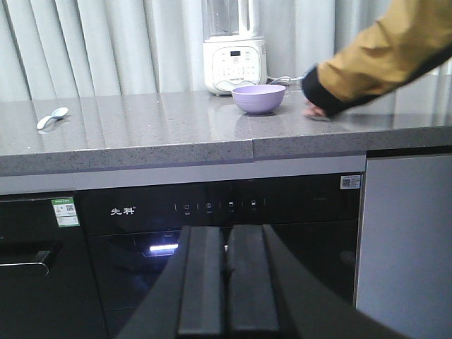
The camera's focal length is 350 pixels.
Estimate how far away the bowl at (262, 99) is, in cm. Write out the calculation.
Real size ≈ 11.5 cm
Endpoints: (235, 101), (283, 98)
Size in pixels = sqrt((283 - 235)^2 + (101 - 98)^2) = 48 px
Distance = focal length * real size / size in pixels = 350 * 11.5 / 48 = 83.9 cm
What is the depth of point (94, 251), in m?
0.78
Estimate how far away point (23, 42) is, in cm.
124.1
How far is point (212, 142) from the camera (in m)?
0.68
